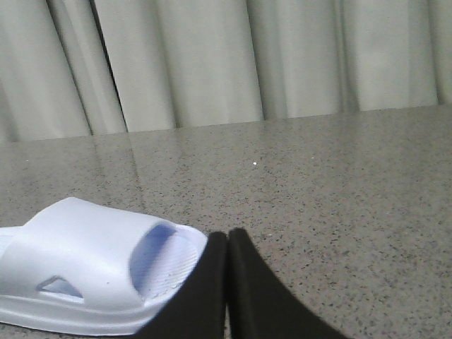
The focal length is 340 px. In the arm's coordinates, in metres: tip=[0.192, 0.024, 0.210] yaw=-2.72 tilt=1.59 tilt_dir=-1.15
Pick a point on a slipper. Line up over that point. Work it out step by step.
Slipper: pixel (88, 268)
Spot straight below the gripper: below the image
Gap right in the image ≈ -0.094 m
Gap up in the image ≈ 0.081 m
Image right, in the arm's axes = (cos(yaw), sin(yaw)) = (cos(-2.72), sin(-2.72)) = (-0.912, -0.409)
Image up, in the arm's axes = (-sin(yaw), cos(yaw)) = (0.409, -0.912)
Move = gap right × image right + gap up × image up = -0.094 × (-0.912, -0.409) + 0.081 × (0.409, -0.912) = (0.119, -0.035) m
New position = tip + move = (0.192, 0.024) + (0.119, -0.035) = (0.311, -0.011) m
Length of the move = √(0.119² + (-0.035)²) = 0.124 m
Already lined up (within 0.02 m)? 0.124 ≥ 0.02, so no
